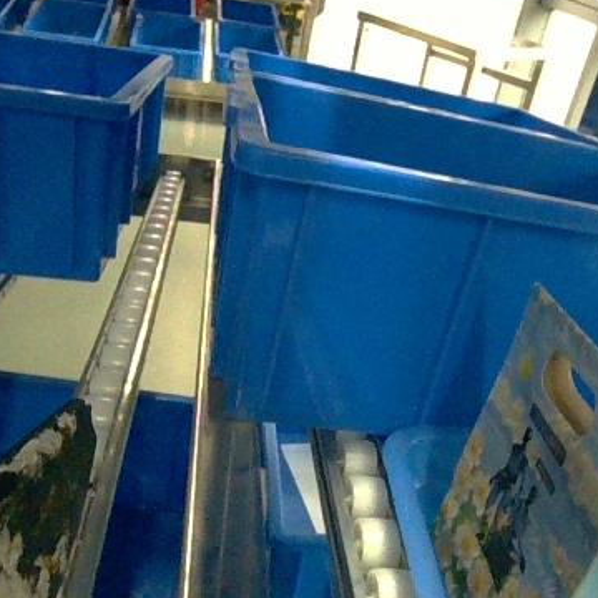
Which way is the flower gift bag from the hand, and how far along each of the hand's axes, in cm? Just the number. Positive means right and down and forward. -> (+8.6, +15.2, +10.5)
